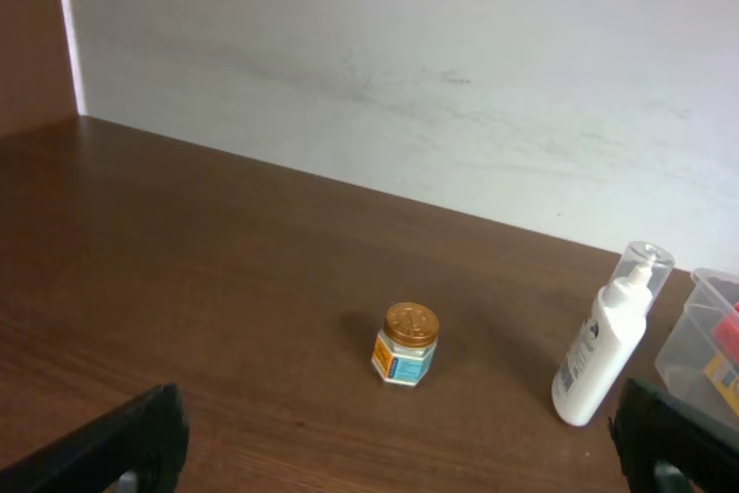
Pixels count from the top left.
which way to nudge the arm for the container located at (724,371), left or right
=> right
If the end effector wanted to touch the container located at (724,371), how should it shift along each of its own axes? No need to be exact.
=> 240 mm right, 157 mm down and 186 mm forward
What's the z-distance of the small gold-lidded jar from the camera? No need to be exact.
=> 303 mm
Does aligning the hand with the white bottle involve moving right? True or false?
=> true
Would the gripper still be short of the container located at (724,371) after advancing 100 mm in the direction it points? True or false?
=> true
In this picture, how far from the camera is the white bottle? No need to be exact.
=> 281 mm
